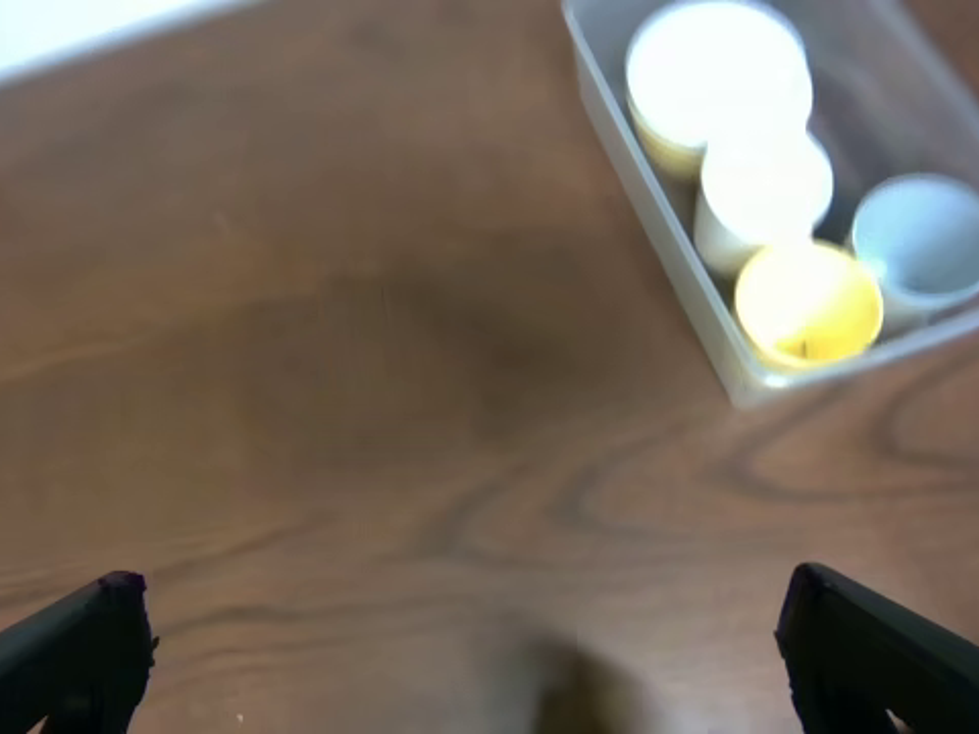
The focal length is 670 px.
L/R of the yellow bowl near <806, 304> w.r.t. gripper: Right
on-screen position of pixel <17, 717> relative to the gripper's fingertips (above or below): Below
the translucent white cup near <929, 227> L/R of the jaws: Right
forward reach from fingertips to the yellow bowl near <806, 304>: 31.0 cm
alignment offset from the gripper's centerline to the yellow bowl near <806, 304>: 21.8 cm right / 7.0 cm down
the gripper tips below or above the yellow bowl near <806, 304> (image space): Below
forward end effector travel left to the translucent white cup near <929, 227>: 32.4 cm
